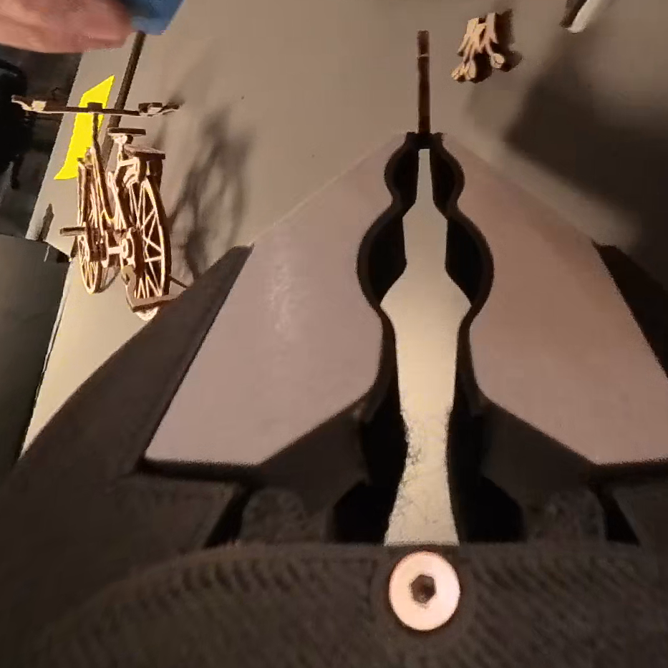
- depth of pixel column 189, row 472: 7.3 cm
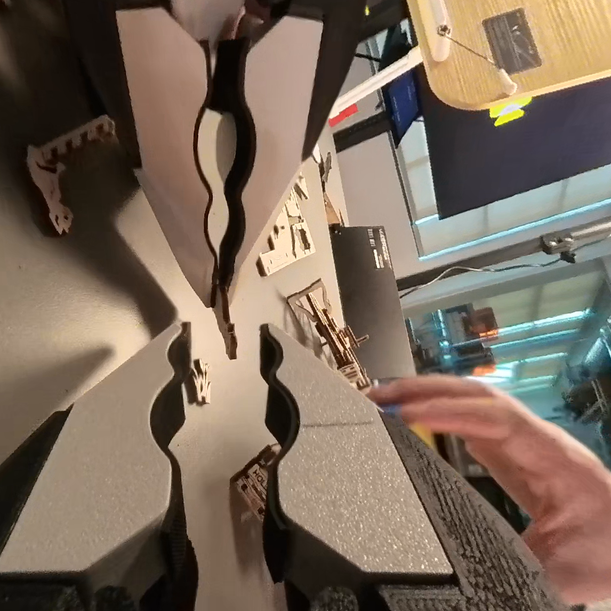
- depth of pixel column 203, row 394: 17.5 cm
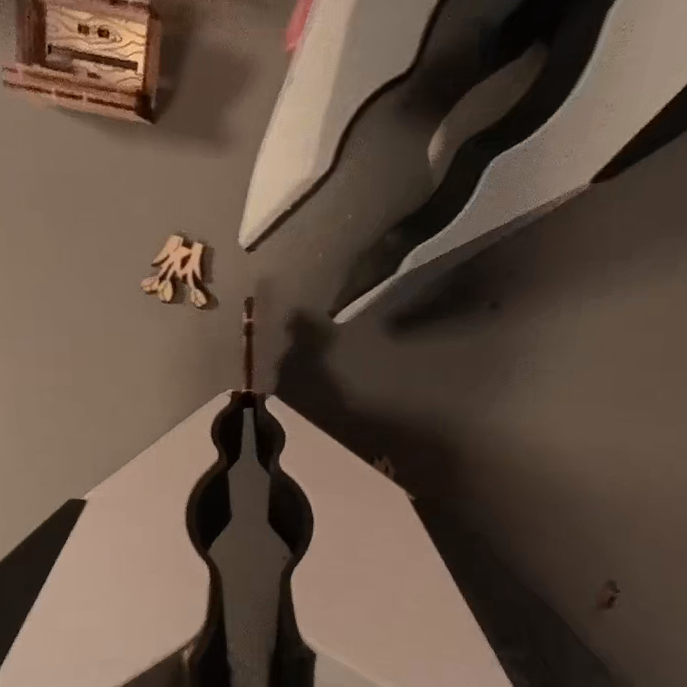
- depth of pixel column 236, row 356: 16.1 cm
